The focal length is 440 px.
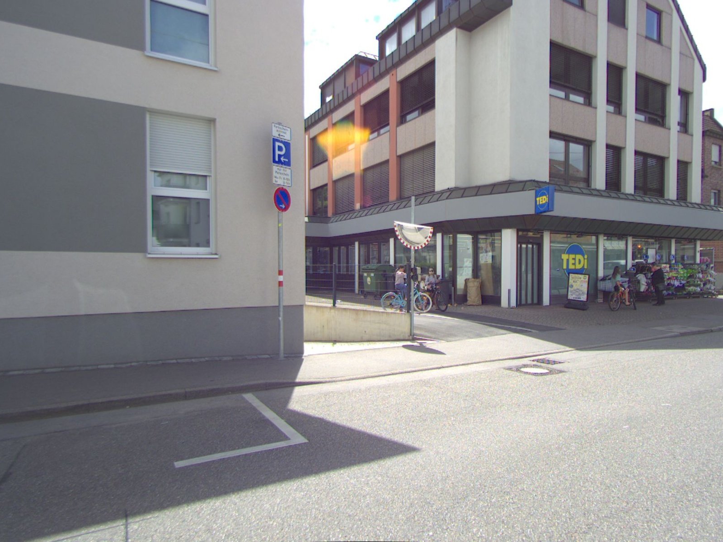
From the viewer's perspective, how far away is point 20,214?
6.04 metres

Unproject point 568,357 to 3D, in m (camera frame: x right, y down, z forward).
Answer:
(3.73, 1.50, 7.93)

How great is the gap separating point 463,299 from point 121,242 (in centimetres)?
1177

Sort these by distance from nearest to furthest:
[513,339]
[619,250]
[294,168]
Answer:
[294,168], [513,339], [619,250]

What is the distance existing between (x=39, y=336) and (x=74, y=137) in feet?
8.91

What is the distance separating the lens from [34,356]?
20.2 ft

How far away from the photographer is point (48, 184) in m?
6.17

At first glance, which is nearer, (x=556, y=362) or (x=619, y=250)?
(x=556, y=362)

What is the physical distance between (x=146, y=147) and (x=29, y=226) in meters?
1.91

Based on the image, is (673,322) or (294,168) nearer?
(294,168)

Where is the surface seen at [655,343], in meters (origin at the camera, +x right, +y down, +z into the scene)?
(6.22, 1.46, 9.28)

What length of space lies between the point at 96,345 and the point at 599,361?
7963 mm

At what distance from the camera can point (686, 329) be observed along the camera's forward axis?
37.2 ft

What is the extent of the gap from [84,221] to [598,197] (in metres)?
15.1

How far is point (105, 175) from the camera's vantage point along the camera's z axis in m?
6.51

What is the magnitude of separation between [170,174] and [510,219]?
10658mm

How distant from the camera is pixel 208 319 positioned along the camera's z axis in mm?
7270

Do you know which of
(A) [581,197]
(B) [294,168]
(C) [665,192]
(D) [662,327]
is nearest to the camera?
(B) [294,168]

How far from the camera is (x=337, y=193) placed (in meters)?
24.3

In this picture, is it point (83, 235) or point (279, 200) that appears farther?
point (279, 200)

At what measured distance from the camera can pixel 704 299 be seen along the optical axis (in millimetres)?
17474

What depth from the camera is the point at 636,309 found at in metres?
14.4

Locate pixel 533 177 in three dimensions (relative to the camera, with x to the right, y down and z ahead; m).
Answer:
(5.50, -2.86, 14.11)
